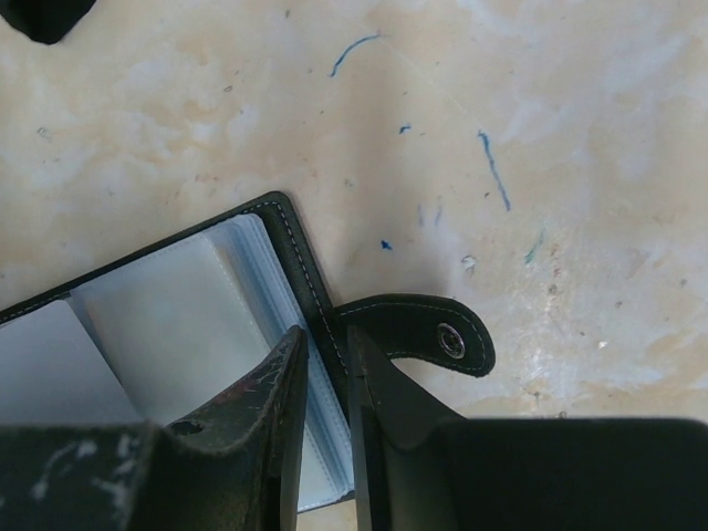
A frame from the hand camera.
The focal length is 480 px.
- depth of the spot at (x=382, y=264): 15.1 centimeters
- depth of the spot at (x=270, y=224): 15.2 centimeters
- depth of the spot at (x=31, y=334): 14.1 centimeters
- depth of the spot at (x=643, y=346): 14.4 centimeters
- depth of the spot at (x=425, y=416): 7.9 centimeters
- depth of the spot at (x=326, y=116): 14.7 centimeters
